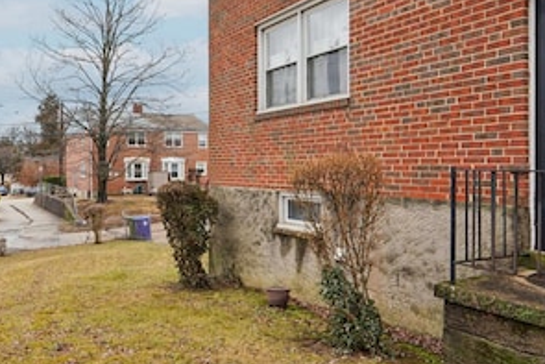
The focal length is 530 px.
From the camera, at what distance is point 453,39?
5.59 metres

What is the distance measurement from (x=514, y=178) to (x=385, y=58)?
1970 mm

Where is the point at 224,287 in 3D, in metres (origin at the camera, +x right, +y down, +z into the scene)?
(-0.82, 1.70, 8.67)

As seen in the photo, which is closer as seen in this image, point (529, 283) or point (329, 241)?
point (529, 283)

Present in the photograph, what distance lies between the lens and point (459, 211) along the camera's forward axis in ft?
18.2

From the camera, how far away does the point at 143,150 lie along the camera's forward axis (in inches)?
1945

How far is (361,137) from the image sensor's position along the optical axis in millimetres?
6624

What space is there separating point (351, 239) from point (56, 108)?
33.6 m

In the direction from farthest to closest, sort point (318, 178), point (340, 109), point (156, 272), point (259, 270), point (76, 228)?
1. point (76, 228)
2. point (156, 272)
3. point (259, 270)
4. point (340, 109)
5. point (318, 178)

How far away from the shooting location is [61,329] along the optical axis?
6203 mm

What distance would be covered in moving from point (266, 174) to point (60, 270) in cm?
596

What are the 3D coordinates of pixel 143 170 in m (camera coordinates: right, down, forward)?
(-12.48, -1.06, 49.55)

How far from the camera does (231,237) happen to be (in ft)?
29.7

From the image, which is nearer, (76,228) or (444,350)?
(444,350)

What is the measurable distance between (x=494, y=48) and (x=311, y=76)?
2.80 metres

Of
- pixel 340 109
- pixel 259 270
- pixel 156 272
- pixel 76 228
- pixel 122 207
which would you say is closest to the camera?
pixel 340 109

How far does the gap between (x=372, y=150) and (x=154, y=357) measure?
11.0 feet

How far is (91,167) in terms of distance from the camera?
153 ft

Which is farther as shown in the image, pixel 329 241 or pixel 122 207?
pixel 122 207

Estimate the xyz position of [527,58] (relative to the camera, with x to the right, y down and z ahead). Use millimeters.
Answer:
(2094, -1061, 5030)

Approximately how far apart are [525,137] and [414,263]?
1.61m

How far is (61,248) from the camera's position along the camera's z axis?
18181 mm

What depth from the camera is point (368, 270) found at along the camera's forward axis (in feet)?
19.3
